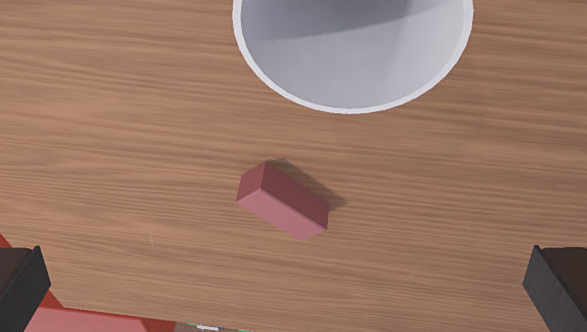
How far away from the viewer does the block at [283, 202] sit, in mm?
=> Somewhere near 398 mm.
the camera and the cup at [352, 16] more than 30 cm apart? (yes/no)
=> no
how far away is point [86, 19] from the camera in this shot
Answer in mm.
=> Around 312 mm.
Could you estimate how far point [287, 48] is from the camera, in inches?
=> That's 8.8 in.
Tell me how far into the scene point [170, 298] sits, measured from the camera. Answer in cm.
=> That's 65.6 cm.
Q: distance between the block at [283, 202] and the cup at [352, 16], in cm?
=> I'd say 18.6 cm.
